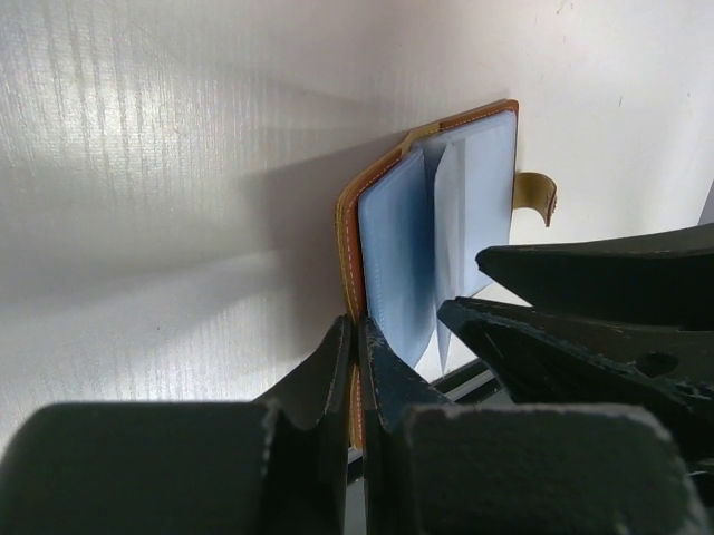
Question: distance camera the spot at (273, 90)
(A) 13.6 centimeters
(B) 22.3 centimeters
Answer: (A)

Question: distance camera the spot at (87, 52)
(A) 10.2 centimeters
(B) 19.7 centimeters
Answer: (A)

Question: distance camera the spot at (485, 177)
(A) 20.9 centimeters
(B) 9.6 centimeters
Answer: (A)

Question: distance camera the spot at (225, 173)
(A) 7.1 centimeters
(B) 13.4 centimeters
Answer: (B)

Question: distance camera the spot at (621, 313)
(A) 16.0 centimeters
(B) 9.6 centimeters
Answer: (A)

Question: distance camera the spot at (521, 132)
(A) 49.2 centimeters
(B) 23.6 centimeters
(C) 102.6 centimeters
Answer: (B)

